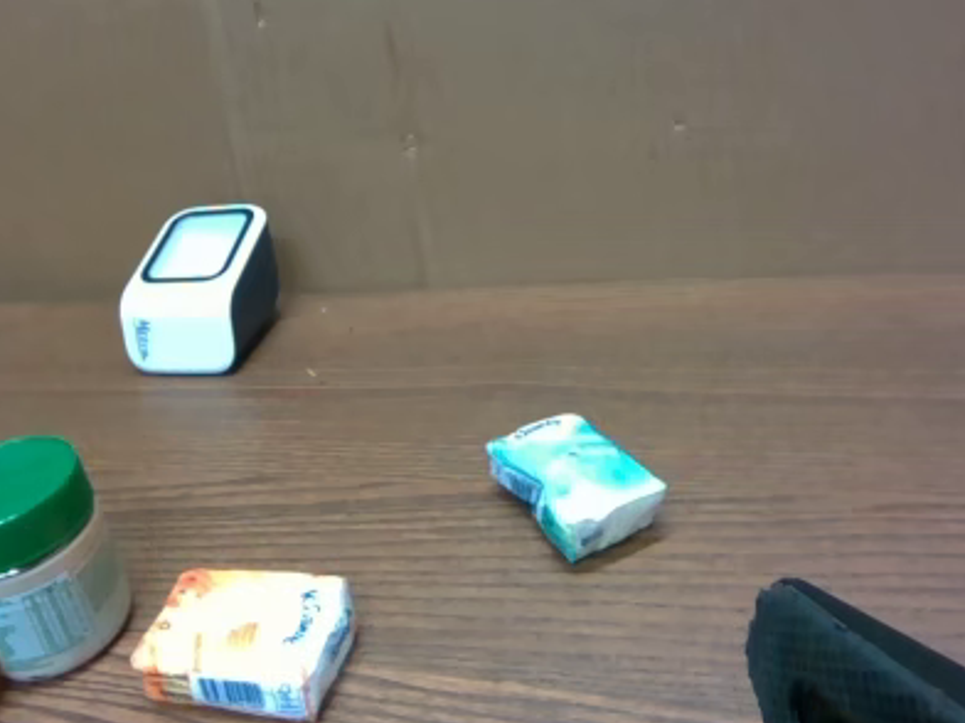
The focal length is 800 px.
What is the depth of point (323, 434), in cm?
48.2
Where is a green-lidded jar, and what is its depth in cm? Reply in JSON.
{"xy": [11, 520], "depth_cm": 30.5}
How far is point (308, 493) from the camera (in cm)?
43.0
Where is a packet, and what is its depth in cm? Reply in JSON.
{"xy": [589, 490], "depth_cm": 34.6}
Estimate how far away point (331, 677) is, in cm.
30.5
